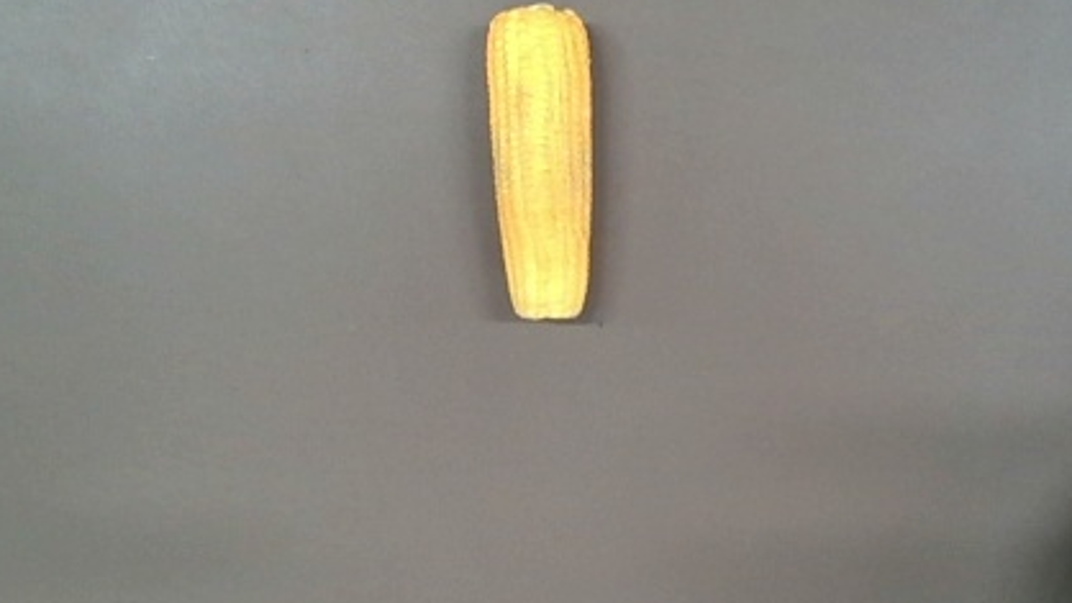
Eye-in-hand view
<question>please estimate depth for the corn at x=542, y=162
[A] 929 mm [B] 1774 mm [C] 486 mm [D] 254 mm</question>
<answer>[C]</answer>
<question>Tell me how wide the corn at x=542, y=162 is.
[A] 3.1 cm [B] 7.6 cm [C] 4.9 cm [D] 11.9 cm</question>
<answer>[C]</answer>
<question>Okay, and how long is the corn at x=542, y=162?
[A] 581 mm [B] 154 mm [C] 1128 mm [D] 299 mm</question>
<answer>[B]</answer>
